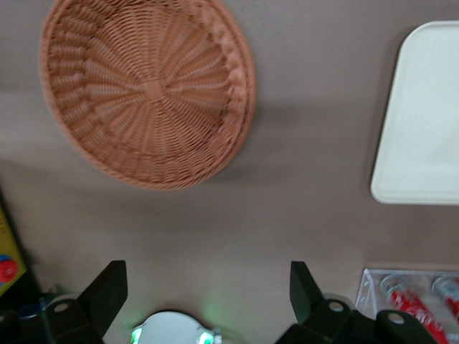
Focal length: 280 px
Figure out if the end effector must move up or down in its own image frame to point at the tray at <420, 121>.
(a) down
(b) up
b

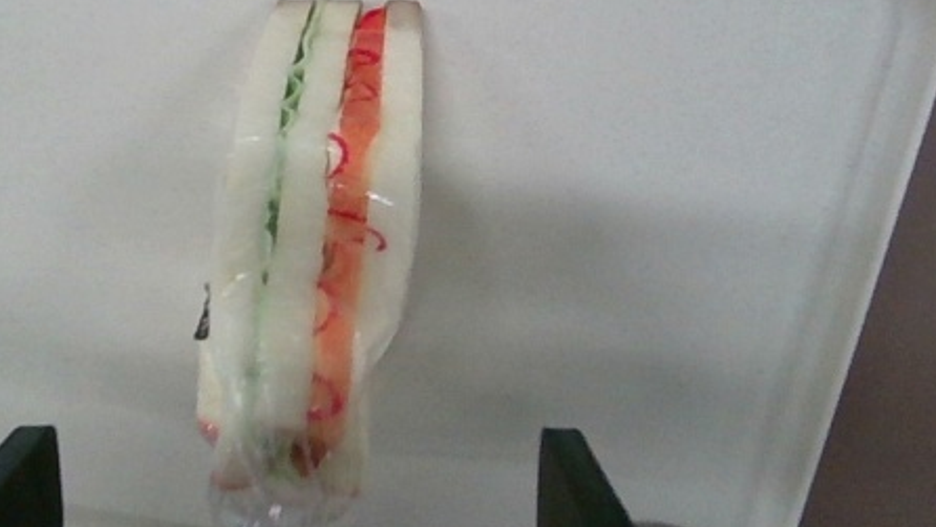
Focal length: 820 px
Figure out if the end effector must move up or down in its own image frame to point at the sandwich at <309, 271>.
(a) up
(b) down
a

